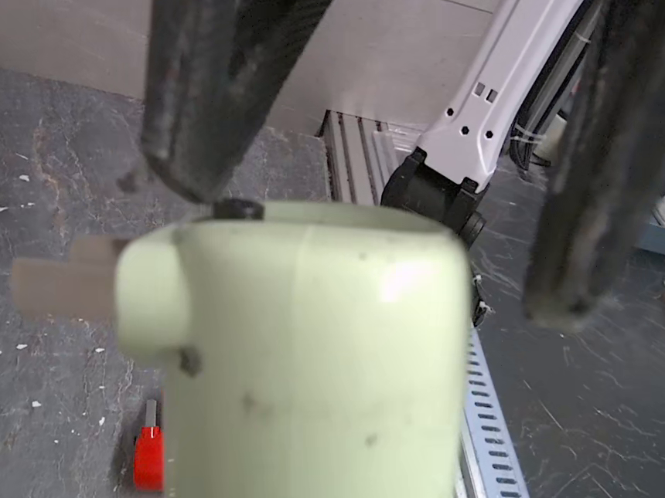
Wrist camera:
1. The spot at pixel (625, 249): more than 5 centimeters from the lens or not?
yes
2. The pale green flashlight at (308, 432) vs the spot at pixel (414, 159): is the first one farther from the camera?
no
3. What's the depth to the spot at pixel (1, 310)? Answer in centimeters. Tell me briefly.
Around 40.3 centimeters.
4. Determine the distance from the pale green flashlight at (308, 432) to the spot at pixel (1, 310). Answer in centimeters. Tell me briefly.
About 44.1 centimeters, straight-line.
